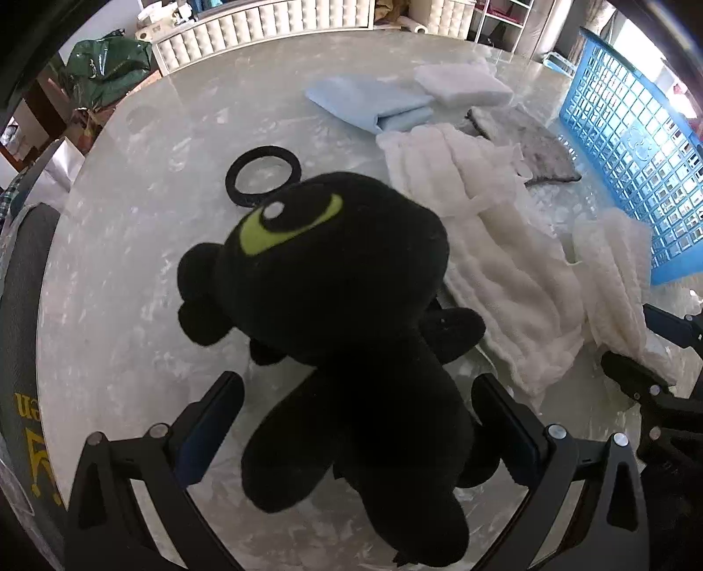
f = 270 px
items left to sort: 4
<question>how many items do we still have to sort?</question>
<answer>There are 4 items left to sort.</answer>
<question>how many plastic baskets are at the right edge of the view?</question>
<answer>just one</answer>
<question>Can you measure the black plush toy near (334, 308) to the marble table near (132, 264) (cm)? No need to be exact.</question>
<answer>15 centimetres.</answer>
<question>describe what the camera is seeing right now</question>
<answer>A black plush toy lies between the gripper fingers on a pale round table, with a black ring, some folded cloths and a blue plastic basket around it.</answer>
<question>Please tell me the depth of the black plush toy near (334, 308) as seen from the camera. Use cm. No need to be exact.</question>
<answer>7 centimetres.</answer>
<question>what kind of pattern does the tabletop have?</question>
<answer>It has a mottled, marble-like pattern in pale grey and white.</answer>
